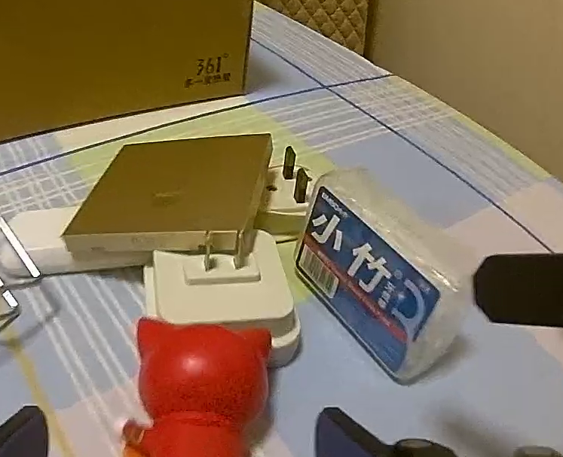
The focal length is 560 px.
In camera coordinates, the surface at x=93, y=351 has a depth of 8.8 inches.
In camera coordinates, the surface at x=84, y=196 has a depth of 12.0 inches.
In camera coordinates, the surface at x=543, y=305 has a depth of 5.3 inches.
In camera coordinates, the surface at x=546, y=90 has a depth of 33.1 inches.
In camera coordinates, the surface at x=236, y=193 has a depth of 9.8 inches.
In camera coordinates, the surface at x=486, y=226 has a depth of 13.2 inches.
